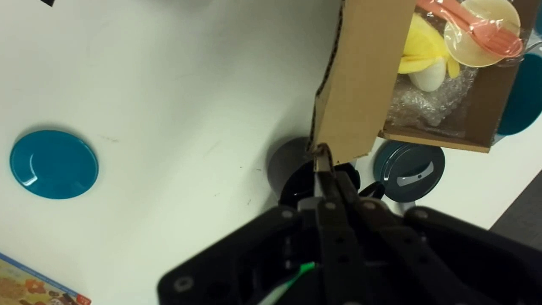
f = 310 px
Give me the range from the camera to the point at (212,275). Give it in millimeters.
About 89 mm.
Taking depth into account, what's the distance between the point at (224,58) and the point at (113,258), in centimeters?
About 35.1 cm.
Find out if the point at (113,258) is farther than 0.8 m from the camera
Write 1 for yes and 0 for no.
0
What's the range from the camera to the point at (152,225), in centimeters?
About 47.9 cm.
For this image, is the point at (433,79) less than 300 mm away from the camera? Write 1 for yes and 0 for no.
0
